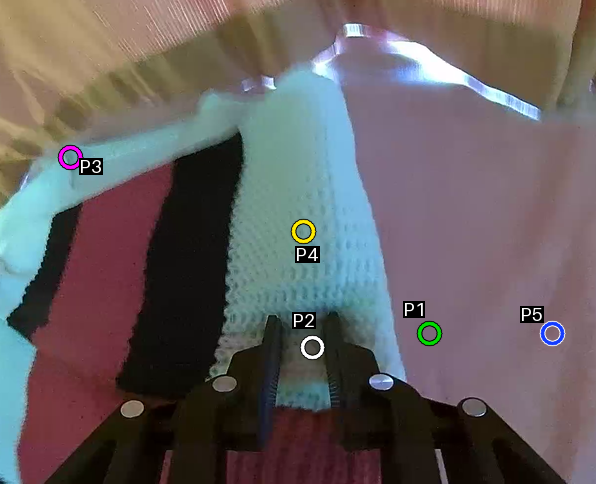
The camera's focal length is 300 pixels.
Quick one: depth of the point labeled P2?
10.8 cm or so.
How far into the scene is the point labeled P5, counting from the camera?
That's 9.6 cm.
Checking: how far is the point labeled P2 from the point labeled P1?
Best guess: 5.1 cm.
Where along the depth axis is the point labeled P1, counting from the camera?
That's 11.5 cm.
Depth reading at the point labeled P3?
I'd say 29.0 cm.
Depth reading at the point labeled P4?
Around 12.0 cm.
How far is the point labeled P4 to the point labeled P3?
Just about 35.3 cm.
